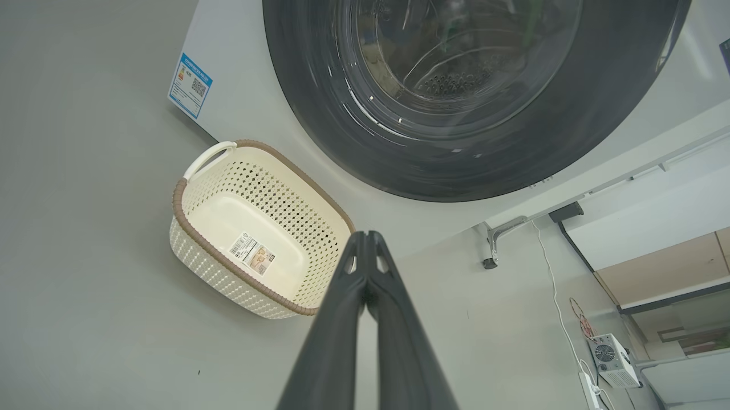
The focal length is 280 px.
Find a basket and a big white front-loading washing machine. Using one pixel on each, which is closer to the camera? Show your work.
Basket: at (262, 229), depth ≈ 56.2 cm
Big white front-loading washing machine: at (459, 110), depth ≈ 42.3 cm
Compare the depths: 42.3 < 56.2
Closer: big white front-loading washing machine
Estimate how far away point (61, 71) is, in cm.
45.0
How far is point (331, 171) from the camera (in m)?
0.529
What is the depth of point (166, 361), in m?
0.370
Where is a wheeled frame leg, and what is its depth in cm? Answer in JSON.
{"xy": [490, 262], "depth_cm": 121.9}
